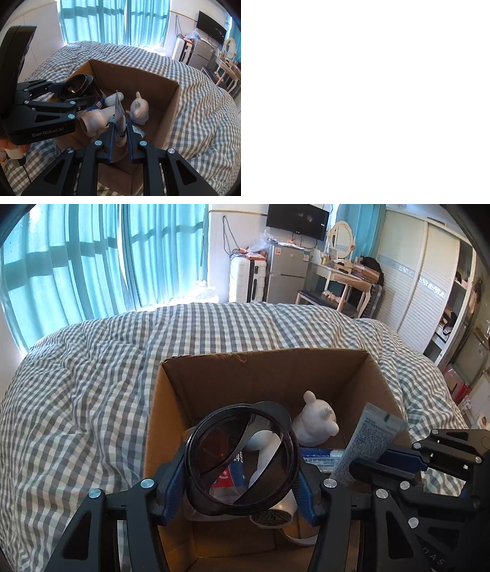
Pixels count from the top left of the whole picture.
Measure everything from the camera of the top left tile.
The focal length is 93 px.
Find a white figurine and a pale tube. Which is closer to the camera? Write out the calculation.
White figurine: at (139, 111), depth ≈ 17.3 cm
Pale tube: at (122, 126), depth ≈ 10.2 cm
Depths: 10.2 < 17.3
Answer: pale tube
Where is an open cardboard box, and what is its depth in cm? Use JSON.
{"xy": [135, 75], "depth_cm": 18.0}
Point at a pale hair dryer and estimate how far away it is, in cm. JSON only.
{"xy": [96, 118], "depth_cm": 16.9}
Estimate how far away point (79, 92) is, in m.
0.127
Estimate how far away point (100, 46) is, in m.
0.508
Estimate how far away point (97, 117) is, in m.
0.171
